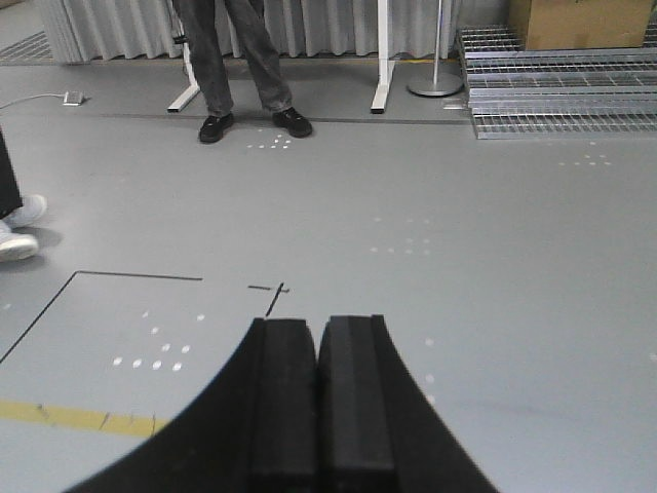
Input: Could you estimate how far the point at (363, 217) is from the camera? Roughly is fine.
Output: Approx. 1.7 m
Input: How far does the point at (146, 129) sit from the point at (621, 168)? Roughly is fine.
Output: Approx. 2.0 m
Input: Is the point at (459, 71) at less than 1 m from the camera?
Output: No
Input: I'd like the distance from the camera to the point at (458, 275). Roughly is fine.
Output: Approx. 1.4 m
